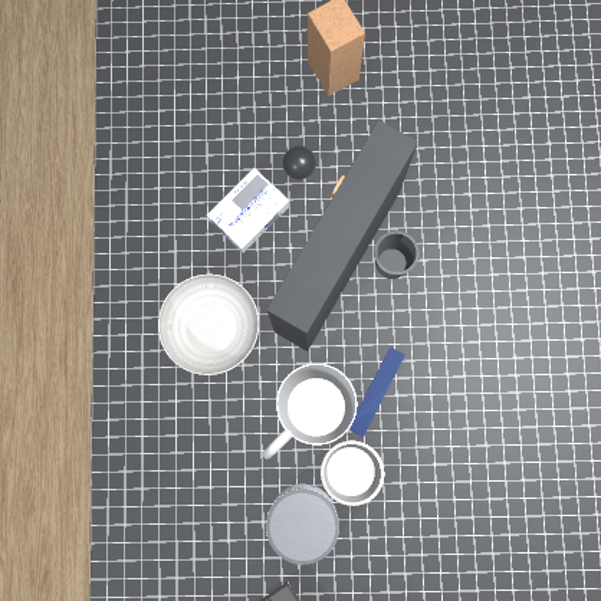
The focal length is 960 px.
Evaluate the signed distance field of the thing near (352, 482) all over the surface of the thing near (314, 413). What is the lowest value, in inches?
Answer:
around 0.3 inches
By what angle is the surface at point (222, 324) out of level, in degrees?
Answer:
around 0 degrees
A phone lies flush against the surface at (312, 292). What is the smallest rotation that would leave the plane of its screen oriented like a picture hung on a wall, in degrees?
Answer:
around 90 degrees
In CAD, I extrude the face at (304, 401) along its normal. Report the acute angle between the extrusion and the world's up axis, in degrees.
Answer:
around 0 degrees
